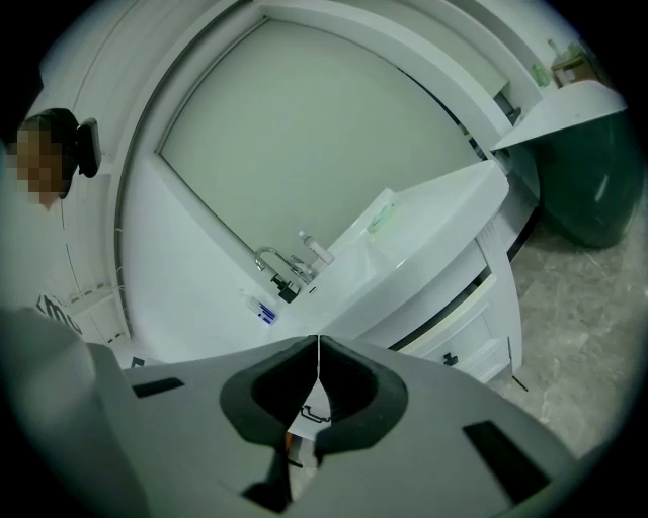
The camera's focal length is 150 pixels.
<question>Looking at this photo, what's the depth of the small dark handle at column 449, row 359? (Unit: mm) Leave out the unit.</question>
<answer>220</answer>
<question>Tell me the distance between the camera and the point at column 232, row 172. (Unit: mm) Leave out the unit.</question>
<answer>798</answer>
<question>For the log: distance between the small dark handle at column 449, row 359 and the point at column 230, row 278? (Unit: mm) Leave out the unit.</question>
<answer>995</answer>
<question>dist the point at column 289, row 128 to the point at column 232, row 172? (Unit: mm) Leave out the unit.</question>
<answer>434</answer>
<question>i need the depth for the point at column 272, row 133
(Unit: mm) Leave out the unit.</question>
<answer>703</answer>
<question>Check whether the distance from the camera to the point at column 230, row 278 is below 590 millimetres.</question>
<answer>no</answer>
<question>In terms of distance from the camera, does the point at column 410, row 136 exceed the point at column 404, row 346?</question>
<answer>yes</answer>
